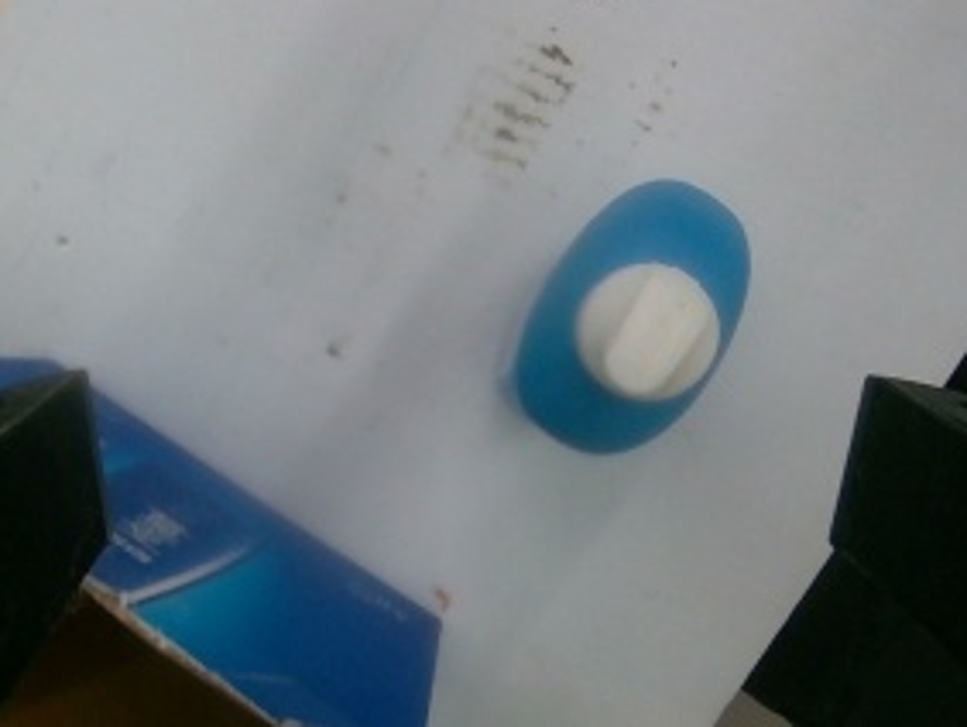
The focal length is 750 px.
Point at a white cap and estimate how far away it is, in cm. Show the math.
Location: (649, 327)
Opposite edges: (600, 283), (695, 378)
Apparent span = sqrt((695 - 600)**2 + (378 - 283)**2) = 134 px
Real span ~ 3.1 cm
Distance from the camera = focal length * real span / apparent span = 750 * 3.1 / 134 = 17.4 cm
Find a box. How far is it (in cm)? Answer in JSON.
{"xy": [234, 666], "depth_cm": 23.4}
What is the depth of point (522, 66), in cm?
36.2
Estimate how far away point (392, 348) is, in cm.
37.3
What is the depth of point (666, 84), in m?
0.356
